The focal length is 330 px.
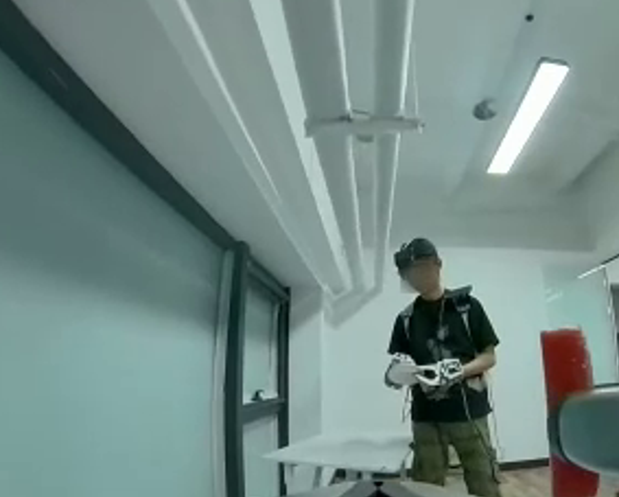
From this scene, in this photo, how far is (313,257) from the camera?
2427 mm

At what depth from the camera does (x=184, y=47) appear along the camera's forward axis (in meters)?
0.759

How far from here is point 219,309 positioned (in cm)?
161.0

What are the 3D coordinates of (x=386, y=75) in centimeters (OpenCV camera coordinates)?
(21.4, -54.3, 99.4)

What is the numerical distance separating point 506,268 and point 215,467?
11.213 feet

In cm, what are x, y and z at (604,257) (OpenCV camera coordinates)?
(350.4, -8.2, 305.6)

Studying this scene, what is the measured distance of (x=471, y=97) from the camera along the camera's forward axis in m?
2.516

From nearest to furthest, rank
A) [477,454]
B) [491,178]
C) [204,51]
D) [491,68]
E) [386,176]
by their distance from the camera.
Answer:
[204,51] → [477,454] → [386,176] → [491,68] → [491,178]

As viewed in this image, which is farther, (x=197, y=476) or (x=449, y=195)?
(x=449, y=195)

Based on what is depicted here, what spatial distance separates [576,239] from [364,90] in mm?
3119

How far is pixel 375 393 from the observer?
3014mm

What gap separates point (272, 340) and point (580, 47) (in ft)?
10.392

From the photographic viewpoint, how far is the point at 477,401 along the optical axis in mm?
1212

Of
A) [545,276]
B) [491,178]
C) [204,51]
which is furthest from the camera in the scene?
[491,178]

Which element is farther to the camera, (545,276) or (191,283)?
(545,276)

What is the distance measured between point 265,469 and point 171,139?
201.5 cm

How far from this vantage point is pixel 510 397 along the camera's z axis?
2770mm

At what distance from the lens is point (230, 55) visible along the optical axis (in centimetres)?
95.8

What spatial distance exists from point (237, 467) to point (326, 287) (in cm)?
180.5

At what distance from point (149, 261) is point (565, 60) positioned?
2.980 meters

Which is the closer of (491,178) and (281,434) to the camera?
(281,434)

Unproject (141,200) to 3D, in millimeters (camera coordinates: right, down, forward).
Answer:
(-565, -175, 1125)

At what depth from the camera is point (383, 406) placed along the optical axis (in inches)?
116.12
